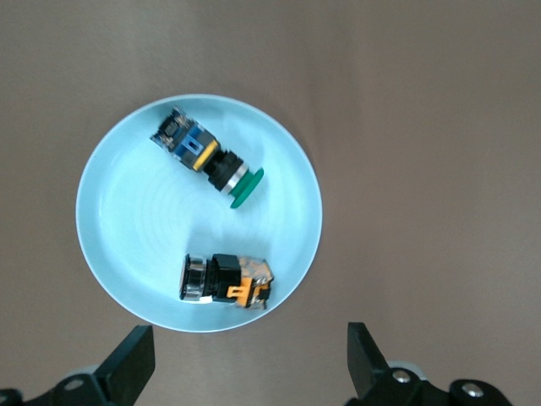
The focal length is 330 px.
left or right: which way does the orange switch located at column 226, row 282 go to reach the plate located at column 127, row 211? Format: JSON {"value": "left"}
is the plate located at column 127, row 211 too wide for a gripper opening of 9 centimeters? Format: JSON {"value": true}
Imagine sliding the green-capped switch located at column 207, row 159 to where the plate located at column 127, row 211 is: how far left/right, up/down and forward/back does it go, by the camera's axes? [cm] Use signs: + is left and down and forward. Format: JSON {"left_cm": 7.0, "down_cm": 3.6, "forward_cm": 3.4}
